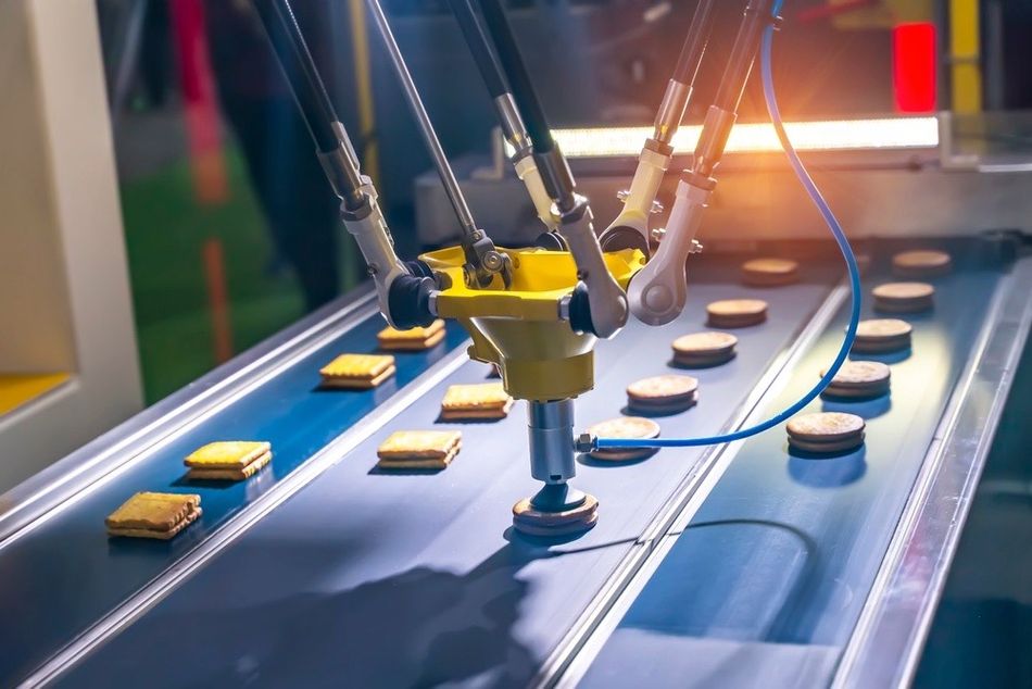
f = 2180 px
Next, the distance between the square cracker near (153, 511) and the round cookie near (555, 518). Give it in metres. about 0.302 m
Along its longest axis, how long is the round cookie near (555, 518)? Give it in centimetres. about 6.1 cm
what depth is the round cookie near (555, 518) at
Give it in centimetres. about 155.5 cm
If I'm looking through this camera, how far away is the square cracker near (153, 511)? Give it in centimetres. about 161.3 cm
